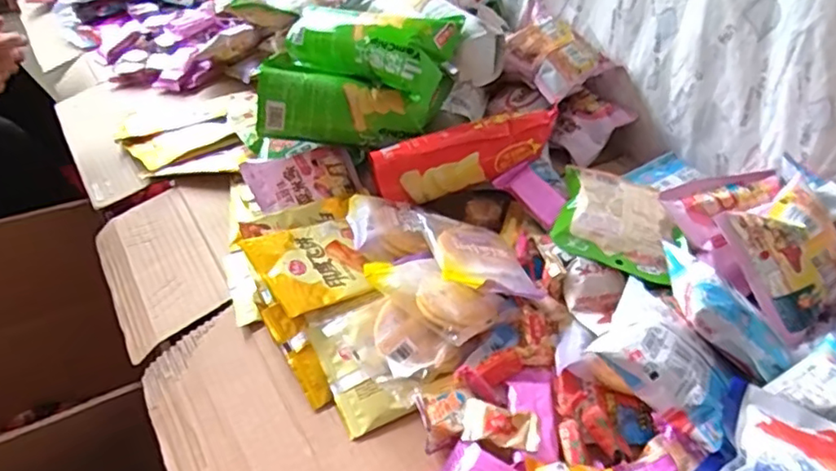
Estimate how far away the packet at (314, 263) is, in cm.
57.9
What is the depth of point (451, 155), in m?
0.642
